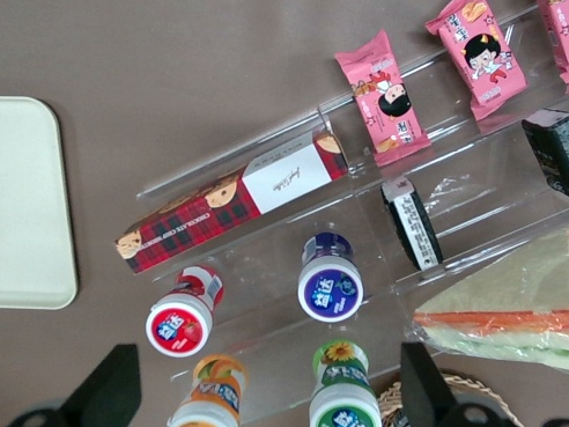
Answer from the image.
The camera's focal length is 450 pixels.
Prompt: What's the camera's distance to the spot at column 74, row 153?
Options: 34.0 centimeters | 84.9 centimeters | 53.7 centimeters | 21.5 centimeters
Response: 53.7 centimeters

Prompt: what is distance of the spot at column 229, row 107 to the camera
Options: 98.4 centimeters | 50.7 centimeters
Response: 50.7 centimeters

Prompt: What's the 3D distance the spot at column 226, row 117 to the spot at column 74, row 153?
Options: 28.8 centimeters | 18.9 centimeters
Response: 18.9 centimeters

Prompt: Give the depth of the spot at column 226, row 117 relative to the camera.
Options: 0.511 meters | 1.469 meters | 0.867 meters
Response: 0.511 meters

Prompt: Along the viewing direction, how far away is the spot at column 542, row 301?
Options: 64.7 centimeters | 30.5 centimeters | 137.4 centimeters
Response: 30.5 centimeters

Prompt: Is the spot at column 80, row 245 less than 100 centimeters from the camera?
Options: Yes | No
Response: Yes

